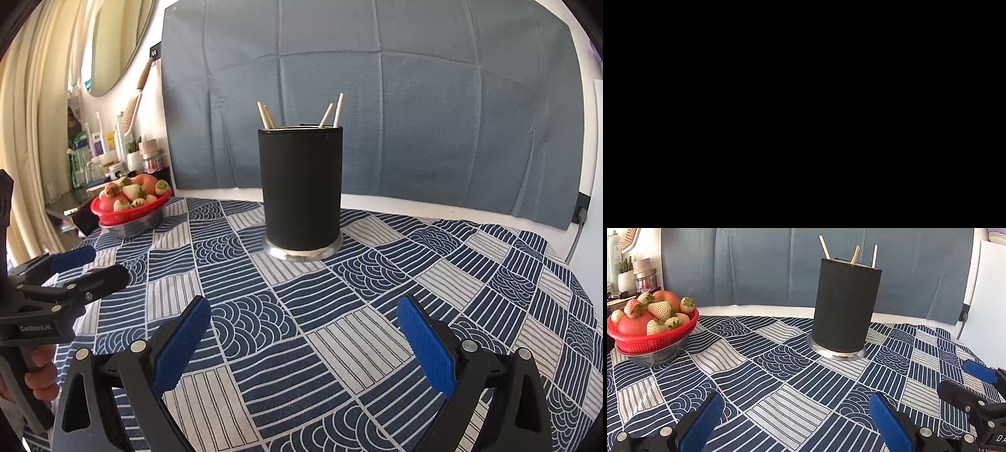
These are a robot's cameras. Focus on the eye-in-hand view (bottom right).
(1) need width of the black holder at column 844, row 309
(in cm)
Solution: Best guess: 9.7 cm.
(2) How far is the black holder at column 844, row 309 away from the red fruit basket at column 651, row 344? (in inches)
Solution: Approximately 11.2 in.
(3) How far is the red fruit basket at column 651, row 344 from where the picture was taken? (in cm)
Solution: 18.5 cm, roughly.
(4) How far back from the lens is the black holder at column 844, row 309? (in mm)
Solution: Its depth is about 271 mm.
